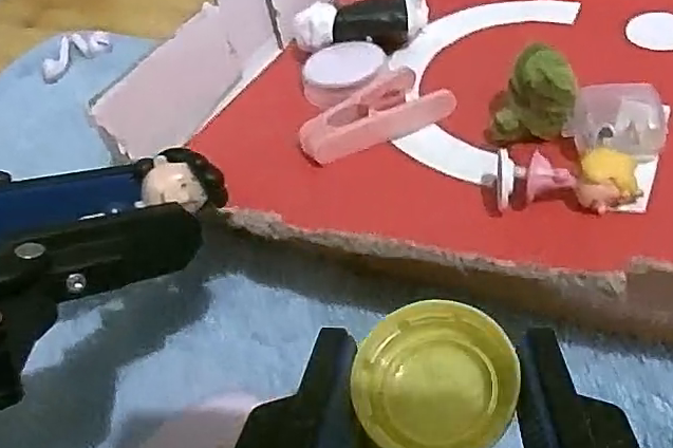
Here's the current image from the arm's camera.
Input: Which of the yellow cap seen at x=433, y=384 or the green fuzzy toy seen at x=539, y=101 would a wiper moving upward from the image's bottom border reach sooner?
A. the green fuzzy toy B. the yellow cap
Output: B. the yellow cap
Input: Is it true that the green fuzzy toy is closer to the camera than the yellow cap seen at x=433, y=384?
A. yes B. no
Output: B. no
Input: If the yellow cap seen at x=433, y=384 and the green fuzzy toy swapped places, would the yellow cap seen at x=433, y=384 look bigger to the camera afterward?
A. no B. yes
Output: A. no
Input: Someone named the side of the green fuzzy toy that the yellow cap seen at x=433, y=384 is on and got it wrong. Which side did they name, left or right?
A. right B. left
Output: A. right
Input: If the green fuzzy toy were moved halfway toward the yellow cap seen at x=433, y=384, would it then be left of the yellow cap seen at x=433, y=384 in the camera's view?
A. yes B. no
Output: B. no
